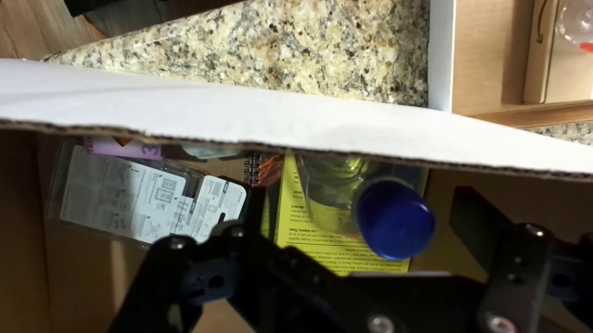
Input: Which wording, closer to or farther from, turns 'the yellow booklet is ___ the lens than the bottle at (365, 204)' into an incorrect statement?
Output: Closer to
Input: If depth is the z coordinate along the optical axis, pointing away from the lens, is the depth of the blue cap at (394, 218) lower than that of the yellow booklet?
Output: Yes
